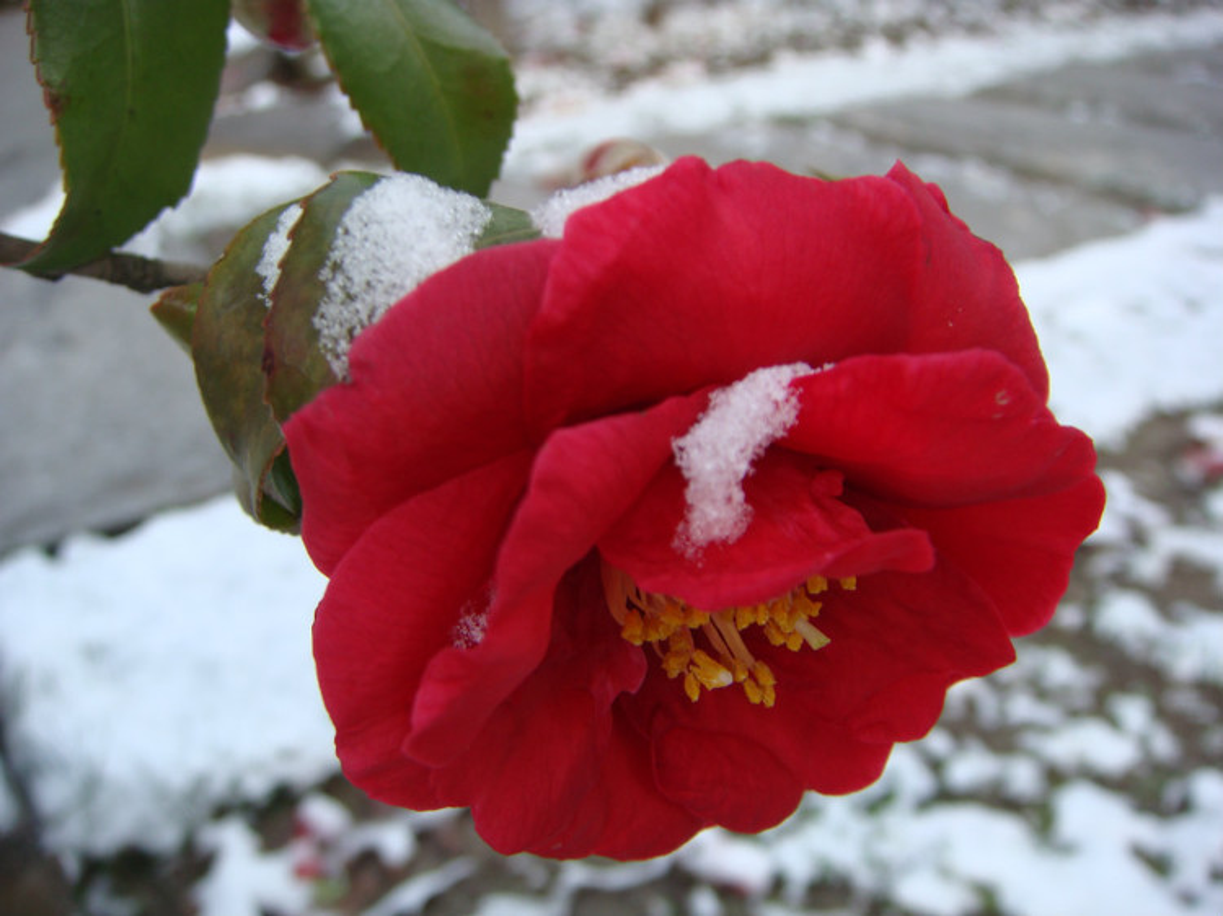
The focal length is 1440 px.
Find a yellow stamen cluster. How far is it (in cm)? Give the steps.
Pixel: (718, 631)
Opposite edges: (617, 621), (825, 641)
Apparent size = √((825 - 617)² + (641 - 621)²) = 209 px
Physical size ≈ 2.7 cm
Depth = focal length · physical size / apparent size = 1440 · 2.7 / 209 = 18.6 cm
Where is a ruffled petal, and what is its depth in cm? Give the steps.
Pixel: (719, 286)
Opposite edges: (530, 338), (918, 227)
Apparent size = √((918 - 530)² + (338 - 227)²) = 404 px
Physical size ≈ 4.5 cm
Depth = focal length · physical size / apparent size = 1440 · 4.5 / 404 = 16.0 cm
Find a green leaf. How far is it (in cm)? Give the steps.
Pixel: (243, 377)
Opposite edges: (234, 237), (269, 527)
Apparent size = √((269 - 234)² + (527 - 237)²) = 292 px
Physical size ≈ 3.7 cm
Depth = focal length · physical size / apparent size = 1440 · 3.7 / 292 = 18.2 cm
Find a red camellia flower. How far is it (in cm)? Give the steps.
Pixel: (685, 506)
Opposite edges: (320, 675), (1031, 343)
Apparent size = √((1031 - 320)² + (675 - 343)²) = 785 px
Physical size ≈ 8.8 cm
Depth = focal length · physical size / apparent size = 1440 · 8.8 / 785 = 16.1 cm
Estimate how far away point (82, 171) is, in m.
0.203
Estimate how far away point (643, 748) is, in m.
0.192
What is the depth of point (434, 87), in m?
0.218
